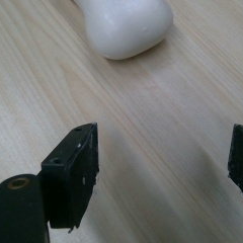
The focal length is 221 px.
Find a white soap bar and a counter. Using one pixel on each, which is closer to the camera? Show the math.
White soap bar: pixel (129, 24), depth ≈ 11.7 cm
Counter: pixel (231, 76), depth ≈ 14.2 cm
Depths: 11.7 < 14.2
Answer: white soap bar
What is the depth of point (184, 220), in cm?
11.7
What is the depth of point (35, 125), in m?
0.132
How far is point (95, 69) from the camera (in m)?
0.143
